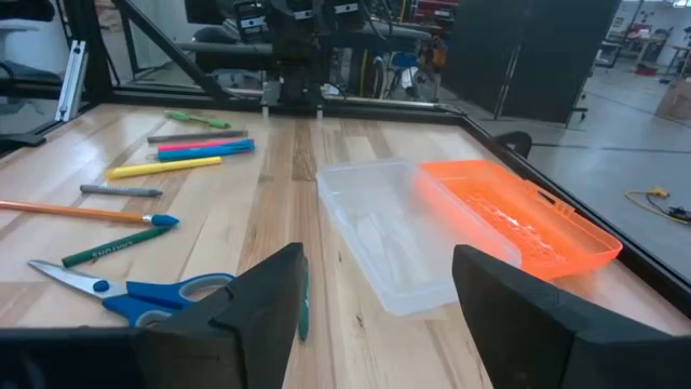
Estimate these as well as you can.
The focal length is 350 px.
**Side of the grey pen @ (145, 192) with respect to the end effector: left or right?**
Left.

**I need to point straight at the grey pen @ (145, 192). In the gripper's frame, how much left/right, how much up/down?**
24.0 cm left, 7.9 cm down.

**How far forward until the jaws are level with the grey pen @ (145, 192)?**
About 27.7 cm.

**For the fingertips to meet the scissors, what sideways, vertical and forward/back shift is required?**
16.3 cm left, 11.1 cm down, 12.2 cm forward.

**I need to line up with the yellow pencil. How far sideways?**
28.3 cm left.

